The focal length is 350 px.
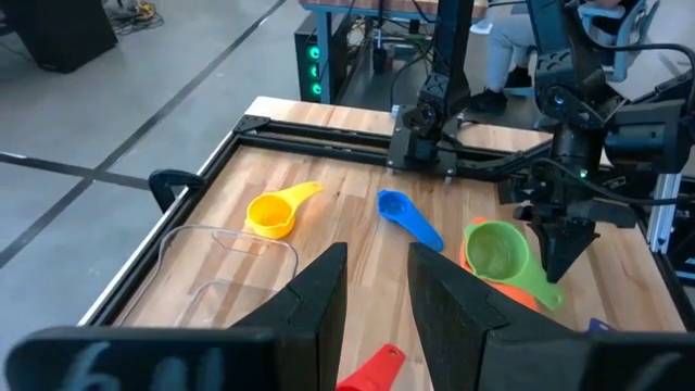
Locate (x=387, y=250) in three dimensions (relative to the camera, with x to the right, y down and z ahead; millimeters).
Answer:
(57, 80, 541)

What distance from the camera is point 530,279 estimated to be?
0.44 metres

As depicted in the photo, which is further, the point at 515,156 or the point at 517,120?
the point at 517,120

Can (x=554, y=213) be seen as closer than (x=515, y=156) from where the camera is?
Yes

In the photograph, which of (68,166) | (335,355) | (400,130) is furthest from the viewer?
(68,166)

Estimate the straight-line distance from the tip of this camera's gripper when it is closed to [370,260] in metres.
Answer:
0.42

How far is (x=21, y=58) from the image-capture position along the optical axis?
294.9 centimetres

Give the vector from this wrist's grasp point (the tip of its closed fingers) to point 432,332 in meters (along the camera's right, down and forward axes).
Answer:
(0.010, 0.013, -0.026)

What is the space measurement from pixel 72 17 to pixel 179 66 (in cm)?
84.9

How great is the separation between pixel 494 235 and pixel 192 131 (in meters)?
2.23

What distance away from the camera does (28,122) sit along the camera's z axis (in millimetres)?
2330

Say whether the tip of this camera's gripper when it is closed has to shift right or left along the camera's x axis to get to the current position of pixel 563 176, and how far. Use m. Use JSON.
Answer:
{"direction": "right", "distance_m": 0.247}

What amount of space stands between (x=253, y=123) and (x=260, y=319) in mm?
726

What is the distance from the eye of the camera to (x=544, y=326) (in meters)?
0.06

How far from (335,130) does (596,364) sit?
712 millimetres

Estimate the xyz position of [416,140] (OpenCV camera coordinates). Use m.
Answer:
(0.120, -0.105, 0.635)

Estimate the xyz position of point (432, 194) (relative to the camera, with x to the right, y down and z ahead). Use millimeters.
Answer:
(147, -6, 624)

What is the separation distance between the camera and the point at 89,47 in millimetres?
2954

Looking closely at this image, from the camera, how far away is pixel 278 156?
0.70 meters

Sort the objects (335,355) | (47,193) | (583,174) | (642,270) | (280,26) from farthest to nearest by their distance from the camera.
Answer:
(280,26), (47,193), (642,270), (583,174), (335,355)

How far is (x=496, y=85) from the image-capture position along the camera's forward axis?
91.37 inches

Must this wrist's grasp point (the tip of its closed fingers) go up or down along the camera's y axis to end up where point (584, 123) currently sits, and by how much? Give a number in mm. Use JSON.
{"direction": "up", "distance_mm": 108}

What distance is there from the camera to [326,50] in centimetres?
170.2

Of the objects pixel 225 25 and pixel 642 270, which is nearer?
pixel 642 270

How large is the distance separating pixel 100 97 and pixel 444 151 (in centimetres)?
288.0

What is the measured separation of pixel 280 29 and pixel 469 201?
349.0 centimetres

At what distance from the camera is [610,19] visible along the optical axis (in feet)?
5.58
